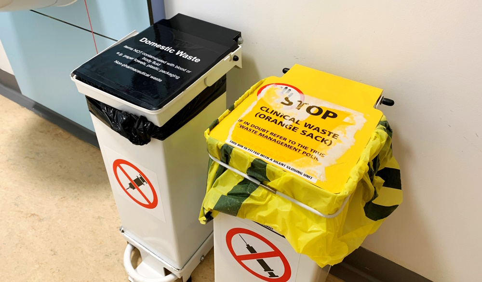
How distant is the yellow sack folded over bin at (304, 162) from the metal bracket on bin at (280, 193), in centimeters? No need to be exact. ~8 centimeters
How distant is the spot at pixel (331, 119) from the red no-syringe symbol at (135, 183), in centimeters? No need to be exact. ~54 centimeters
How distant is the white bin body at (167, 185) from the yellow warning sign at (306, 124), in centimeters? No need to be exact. ~37 centimeters
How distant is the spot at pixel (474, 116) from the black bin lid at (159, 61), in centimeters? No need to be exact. ~72 centimeters
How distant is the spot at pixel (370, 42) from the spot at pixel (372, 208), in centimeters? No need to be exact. ~38 centimeters
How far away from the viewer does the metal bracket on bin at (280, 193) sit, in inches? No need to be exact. ~35 inches
